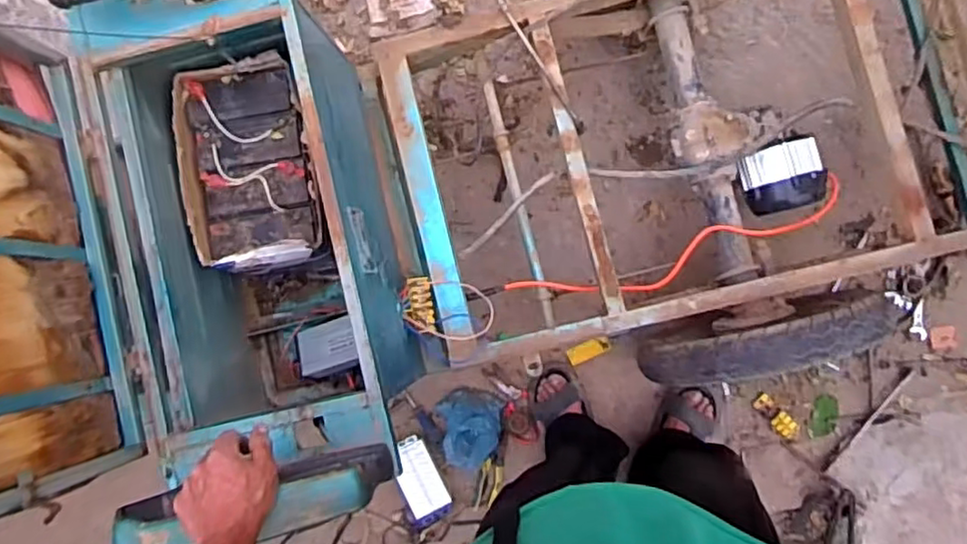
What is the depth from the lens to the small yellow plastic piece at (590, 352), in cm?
145.9
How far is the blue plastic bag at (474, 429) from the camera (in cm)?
146.6
